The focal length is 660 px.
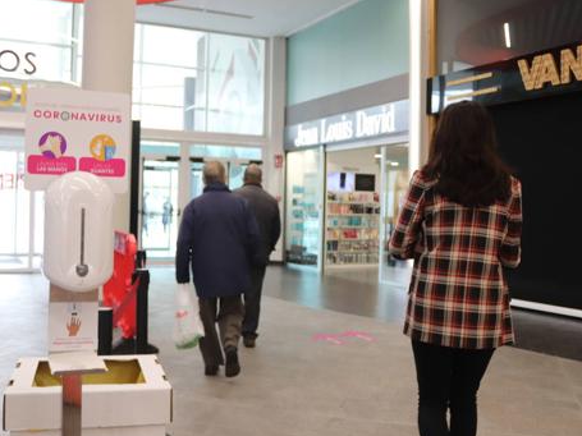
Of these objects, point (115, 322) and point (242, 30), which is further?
point (242, 30)

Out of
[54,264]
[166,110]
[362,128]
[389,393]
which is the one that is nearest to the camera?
[54,264]

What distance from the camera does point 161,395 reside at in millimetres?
1839

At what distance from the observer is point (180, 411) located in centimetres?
368

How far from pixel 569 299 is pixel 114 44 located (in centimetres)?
548

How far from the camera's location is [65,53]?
12.0 m

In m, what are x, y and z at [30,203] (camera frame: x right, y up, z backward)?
(-4.52, 0.24, -11.39)

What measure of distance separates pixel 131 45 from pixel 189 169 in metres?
8.60

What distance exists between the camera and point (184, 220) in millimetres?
4354

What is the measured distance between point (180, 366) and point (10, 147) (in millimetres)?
8013

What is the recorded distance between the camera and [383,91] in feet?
34.4

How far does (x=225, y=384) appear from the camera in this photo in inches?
168

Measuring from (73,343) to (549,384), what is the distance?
3.55 m

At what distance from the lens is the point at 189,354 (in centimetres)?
511

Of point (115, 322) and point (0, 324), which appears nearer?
point (115, 322)

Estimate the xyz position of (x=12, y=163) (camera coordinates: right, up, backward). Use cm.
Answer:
(-479, 94, -1129)

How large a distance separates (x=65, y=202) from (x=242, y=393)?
2601mm

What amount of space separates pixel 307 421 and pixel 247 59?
36.8 feet

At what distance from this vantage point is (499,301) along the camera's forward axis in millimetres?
2148

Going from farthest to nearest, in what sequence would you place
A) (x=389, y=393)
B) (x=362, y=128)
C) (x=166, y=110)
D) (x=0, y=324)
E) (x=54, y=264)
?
(x=166, y=110), (x=362, y=128), (x=0, y=324), (x=389, y=393), (x=54, y=264)

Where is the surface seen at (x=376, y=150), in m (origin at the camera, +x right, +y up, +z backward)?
(1.71, 1.36, -13.21)

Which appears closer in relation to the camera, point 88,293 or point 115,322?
point 88,293

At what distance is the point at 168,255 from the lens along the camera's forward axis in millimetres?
13412
